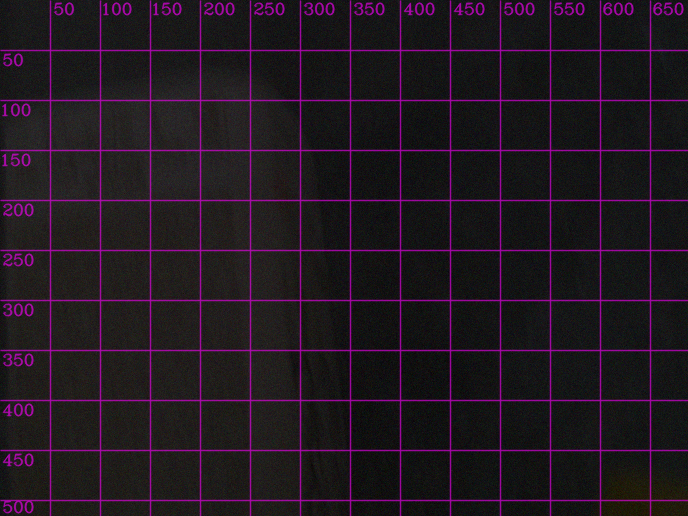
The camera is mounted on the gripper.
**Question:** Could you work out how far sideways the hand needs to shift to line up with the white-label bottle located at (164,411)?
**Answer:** 0.5 inches to the left

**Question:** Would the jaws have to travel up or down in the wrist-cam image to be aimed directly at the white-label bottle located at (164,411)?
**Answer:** up

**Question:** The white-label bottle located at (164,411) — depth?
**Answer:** around 3.6 inches

